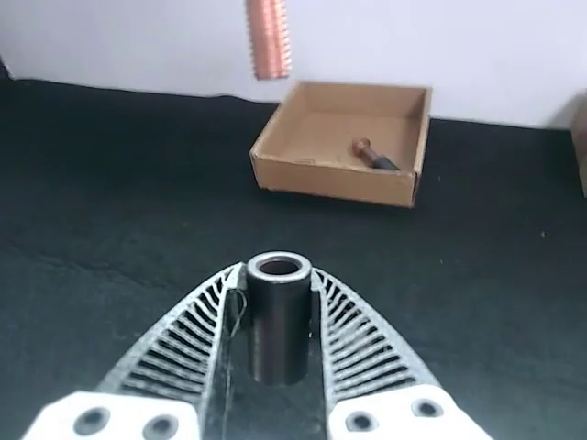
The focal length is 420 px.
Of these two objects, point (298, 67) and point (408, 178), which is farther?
point (298, 67)

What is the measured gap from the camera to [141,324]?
1.133ft

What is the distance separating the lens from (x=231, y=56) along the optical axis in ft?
1.741

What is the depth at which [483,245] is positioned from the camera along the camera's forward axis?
0.358m

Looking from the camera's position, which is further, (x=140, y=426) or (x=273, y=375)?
(x=273, y=375)

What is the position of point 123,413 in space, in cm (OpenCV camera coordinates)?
(-3.0, 3.5, 7.4)

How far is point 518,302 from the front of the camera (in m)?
0.312

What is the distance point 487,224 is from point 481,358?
0.449 ft

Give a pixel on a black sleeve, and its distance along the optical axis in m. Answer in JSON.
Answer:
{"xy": [277, 322], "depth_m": 0.123}

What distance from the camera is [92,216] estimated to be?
1.515 feet

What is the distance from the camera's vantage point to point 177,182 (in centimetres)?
48.5

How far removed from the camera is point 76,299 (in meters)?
0.377

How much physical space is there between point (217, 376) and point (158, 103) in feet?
2.039

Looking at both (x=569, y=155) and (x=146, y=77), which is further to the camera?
(x=146, y=77)

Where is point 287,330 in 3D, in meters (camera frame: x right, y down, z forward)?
(-0.001, 0.035, 0.125)

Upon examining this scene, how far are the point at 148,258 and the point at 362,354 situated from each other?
0.344 metres

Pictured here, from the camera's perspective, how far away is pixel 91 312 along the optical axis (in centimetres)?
36.3

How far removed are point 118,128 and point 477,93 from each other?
475 mm
